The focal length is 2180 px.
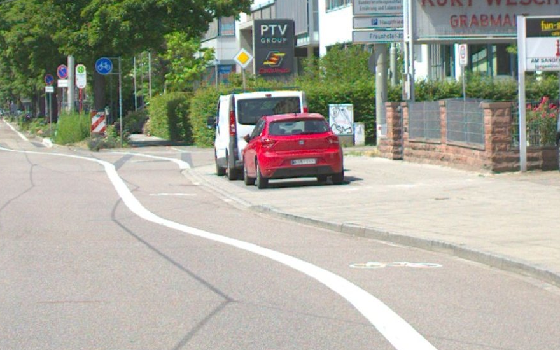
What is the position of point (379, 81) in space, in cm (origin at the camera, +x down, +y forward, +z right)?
(-300, 7061, 323)

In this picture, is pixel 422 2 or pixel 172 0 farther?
pixel 172 0

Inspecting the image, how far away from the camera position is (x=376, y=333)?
48.5ft

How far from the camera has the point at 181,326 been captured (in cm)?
1520

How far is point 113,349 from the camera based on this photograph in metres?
13.6

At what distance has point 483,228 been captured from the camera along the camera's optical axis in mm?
25974

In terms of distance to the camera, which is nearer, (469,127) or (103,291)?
(103,291)

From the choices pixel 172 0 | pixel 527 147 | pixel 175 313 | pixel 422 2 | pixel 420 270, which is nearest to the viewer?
pixel 175 313

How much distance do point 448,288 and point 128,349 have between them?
537 cm

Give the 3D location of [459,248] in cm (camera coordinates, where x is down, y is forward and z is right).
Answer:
(79, 2358, 194)

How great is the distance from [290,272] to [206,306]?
12.7 feet

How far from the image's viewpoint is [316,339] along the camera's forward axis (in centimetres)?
1432

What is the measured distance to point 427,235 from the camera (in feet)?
83.3

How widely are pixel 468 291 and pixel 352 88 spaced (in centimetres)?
5261

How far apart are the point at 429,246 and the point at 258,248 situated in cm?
198

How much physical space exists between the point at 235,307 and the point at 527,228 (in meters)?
9.45

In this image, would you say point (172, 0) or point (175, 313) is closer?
point (175, 313)

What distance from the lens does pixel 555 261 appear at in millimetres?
20418

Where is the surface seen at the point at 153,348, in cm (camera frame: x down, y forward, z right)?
(109, 1374, -79)

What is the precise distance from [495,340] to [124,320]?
2.79 m

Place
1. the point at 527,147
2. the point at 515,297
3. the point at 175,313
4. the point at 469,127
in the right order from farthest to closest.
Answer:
the point at 469,127, the point at 527,147, the point at 515,297, the point at 175,313

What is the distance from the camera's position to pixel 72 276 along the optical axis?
19.8 m

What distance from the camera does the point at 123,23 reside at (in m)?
77.7
